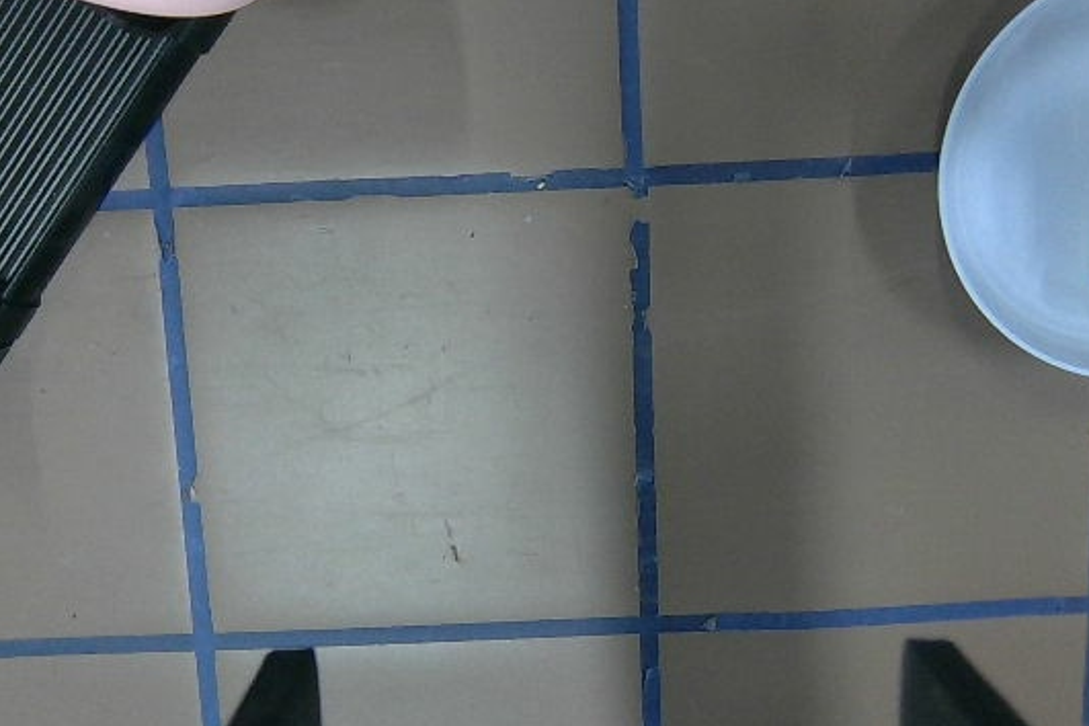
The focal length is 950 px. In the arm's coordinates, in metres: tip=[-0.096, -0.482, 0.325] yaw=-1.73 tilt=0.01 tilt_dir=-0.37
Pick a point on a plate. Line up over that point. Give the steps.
Plate: pixel (1040, 146)
Spot straight below the gripper: (556, 370)
Offset right in the image ≈ 0.243 m
Offset up in the image ≈ 0.109 m
Image right, in the arm's axes = (cos(yaw), sin(yaw)) = (cos(-1.73), sin(-1.73)) = (-0.159, -0.987)
Image up, in the arm's axes = (-sin(yaw), cos(yaw)) = (0.987, -0.159)
Move = offset right × image right + offset up × image up = 0.243 × (-0.159, -0.987) + 0.109 × (0.987, -0.159) = (0.069, -0.257) m
Goal = tip + move = (-0.096, -0.482) + (0.069, -0.257) = (-0.027, -0.739) m
Length of the move = √(0.069² + (-0.257)²) = 0.266 m
Lined up before the move (within 0.02 m)? 0.266 ≥ 0.02, so no
